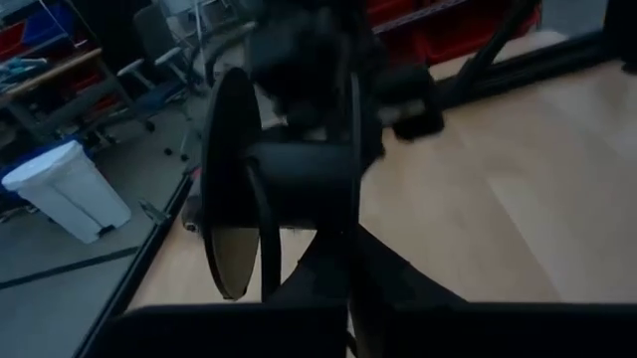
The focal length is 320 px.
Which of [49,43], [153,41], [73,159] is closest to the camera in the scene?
[73,159]

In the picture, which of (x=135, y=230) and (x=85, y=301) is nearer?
(x=85, y=301)

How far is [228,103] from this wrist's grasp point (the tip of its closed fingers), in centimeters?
6.3

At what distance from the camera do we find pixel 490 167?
384 mm

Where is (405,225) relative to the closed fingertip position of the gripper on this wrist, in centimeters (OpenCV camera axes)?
(8.6, 3.0, 25.3)

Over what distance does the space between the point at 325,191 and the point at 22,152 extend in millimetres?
3816

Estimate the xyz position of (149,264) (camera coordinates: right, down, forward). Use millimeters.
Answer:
(-253, 122, 474)

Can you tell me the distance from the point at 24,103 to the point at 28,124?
323 millimetres

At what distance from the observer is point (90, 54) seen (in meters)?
3.129

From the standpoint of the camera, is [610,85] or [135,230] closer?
[610,85]

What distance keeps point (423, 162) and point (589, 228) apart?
19.4 cm

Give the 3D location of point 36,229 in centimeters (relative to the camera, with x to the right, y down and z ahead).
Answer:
(-240.8, 40.4, 269.9)

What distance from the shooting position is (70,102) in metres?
3.010

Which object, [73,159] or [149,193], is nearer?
[73,159]

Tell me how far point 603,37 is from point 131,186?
293.9cm

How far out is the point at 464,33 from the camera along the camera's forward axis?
5.767 ft

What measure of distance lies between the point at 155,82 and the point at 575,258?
125.72 inches

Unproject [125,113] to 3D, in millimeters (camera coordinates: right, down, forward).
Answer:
(-2165, -754, 3555)

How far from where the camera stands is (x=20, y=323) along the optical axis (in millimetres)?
1762

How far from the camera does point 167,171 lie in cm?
260.8

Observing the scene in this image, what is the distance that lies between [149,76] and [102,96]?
2.758 feet

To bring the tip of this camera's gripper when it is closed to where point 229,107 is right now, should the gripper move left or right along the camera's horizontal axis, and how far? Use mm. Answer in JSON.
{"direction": "left", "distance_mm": 42}

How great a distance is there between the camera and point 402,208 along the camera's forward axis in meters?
0.384

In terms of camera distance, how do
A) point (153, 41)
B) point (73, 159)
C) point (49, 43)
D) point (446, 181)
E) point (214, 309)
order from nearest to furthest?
1. point (214, 309)
2. point (446, 181)
3. point (73, 159)
4. point (153, 41)
5. point (49, 43)

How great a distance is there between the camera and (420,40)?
172.0 centimetres

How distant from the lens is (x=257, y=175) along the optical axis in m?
0.108

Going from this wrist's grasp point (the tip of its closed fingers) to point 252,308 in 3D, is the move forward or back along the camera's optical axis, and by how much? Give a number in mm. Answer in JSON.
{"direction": "back", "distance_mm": 74}
